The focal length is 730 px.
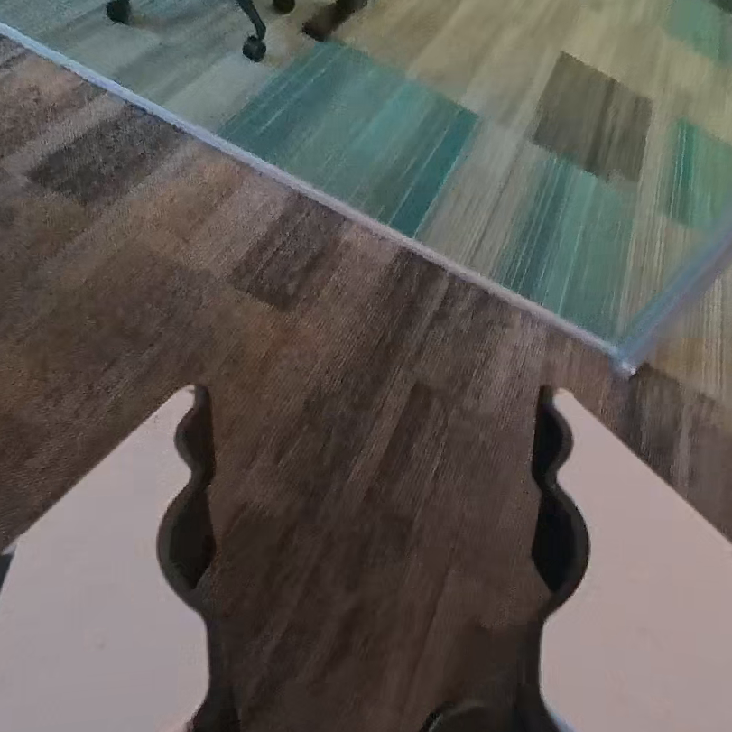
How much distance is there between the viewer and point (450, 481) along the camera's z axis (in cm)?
151.8

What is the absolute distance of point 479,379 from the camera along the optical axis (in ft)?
5.78

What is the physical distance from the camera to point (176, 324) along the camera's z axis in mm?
1561

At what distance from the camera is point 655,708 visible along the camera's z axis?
0.221 ft

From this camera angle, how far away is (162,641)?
75 mm
